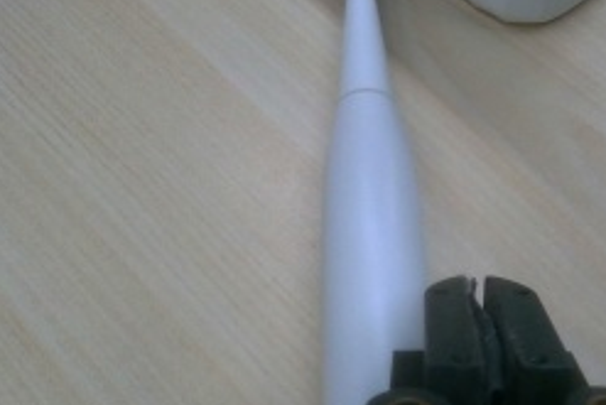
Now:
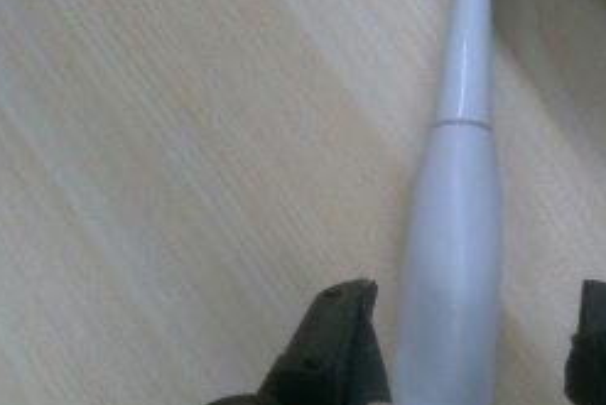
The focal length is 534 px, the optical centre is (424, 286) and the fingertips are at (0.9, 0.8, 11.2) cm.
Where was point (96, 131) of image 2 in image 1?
out of view
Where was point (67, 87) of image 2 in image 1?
out of view
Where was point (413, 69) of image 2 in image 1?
[313, 82]
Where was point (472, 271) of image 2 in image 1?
[388, 221]
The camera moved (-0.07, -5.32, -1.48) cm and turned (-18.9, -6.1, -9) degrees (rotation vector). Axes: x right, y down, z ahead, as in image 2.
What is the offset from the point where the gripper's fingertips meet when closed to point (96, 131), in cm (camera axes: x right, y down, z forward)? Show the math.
Match in image 1: out of view, so can't triangulate
Depth ≈ 14.8 cm
Right of the camera = (x − centre x) × depth ÷ focal length = (96 − 424) × 14.8 ÷ 534 = -9.1 cm
Down from the camera = (y − centre y) × depth ÷ focal length = (131 − 286) × 14.8 ÷ 534 = -4.3 cm
Offset = (right, down, depth) − fingertips = (-9.1, -4.3, 14.8) − (0.9, 0.8, 11.2) = (-10.0, -5.1, 3.6) cm
Between the fingers? no
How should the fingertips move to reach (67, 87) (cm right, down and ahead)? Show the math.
Match in image 1: out of view, so can't triangulate
Depth ≈ 14.9 cm
Right of the camera = (x − centre x) × depth ÷ focal length = (67 − 424) × 14.9 ÷ 534 = -10.0 cm
Down from the camera = (y − centre y) × depth ÷ focal length = (87 − 286) × 14.9 ÷ 534 = -5.6 cm
Offset = (right, down, depth) − fingertips = (-10.0, -5.6, 14.9) − (0.9, 0.8, 11.2) = (-10.9, -6.4, 3.7) cm
Between the fingers? no
